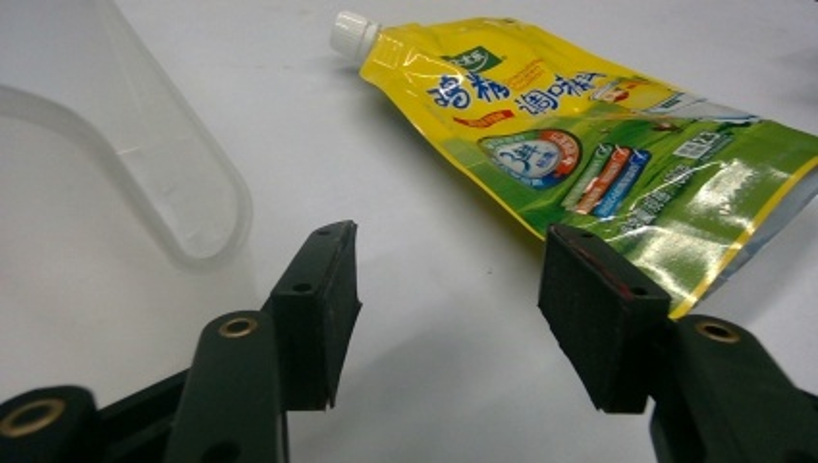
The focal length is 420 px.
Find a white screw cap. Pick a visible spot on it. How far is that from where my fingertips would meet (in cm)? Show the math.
Where the fingertips would meet: pixel (444, 259), depth ~ 11.4 cm
White screw cap: pixel (355, 31), depth ~ 20.3 cm
Forward = object depth - fingertip depth = 20.3 - 11.4 = 8.9 cm
Right of the fingertips ~ -3.6 cm
Down from the fingertips ~ -10.5 cm
Total distance = sqrt(forward**2 + right**2 + down**2) = sqrt(8.9**2 + (-3.6)**2 + (-10.5)**2) = 14.2 cm
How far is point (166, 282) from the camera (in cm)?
13.6
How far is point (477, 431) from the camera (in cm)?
11.1
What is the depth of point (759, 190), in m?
0.124
